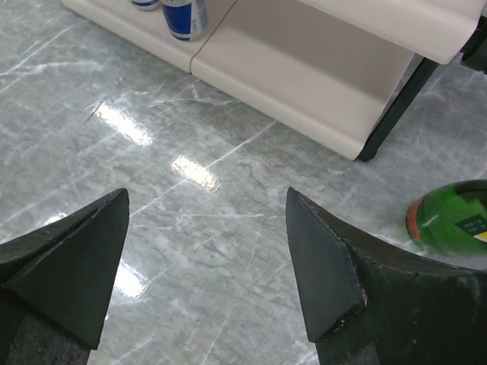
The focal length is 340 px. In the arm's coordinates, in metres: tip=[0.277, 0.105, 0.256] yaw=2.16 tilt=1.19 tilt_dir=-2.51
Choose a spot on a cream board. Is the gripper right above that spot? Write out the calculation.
Cream board: at (420, 0)
Spot straight below the gripper: (235, 239)
Error right in the picture ~ 0.118 m
Error up in the picture ~ 0.116 m
Picture right, in the arm's axes = (cos(yaw), sin(yaw)) = (cos(2.16), sin(2.16)) = (-0.556, 0.831)
Picture up, in the arm's axes = (-sin(yaw), cos(yaw)) = (-0.831, -0.556)
Move = error right * picture right + error up * picture up = 0.118 * (-0.556, 0.831) + 0.116 * (-0.831, -0.556) = (-0.162, 0.034) m
Target = tip + move = (0.277, 0.105) + (-0.162, 0.034) = (0.115, 0.139) m
Distance to move = sqrt((-0.162)**2 + 0.034**2) = 0.166 m
Lined up (within 0.02 m)? 0.166 >= 0.02, so no
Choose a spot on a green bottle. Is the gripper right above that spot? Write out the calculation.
Green bottle: at (447, 218)
Spot straight below the gripper: (235, 239)
Error right in the picture ~ 0.190 m
Error up in the picture ~ 0.013 m
Picture right, in the arm's axes = (cos(yaw), sin(yaw)) = (cos(2.16), sin(2.16)) = (-0.556, 0.831)
Picture up, in the arm's axes = (-sin(yaw), cos(yaw)) = (-0.831, -0.556)
Move = error right * picture right + error up * picture up = 0.190 * (-0.556, 0.831) + 0.013 * (-0.831, -0.556) = (-0.116, 0.151) m
Target = tip + move = (0.277, 0.105) + (-0.116, 0.151) = (0.161, 0.256) m
Distance to move = sqrt((-0.116)**2 + 0.151**2) = 0.190 m
Lined up (within 0.02 m)? 0.190 >= 0.02, so no
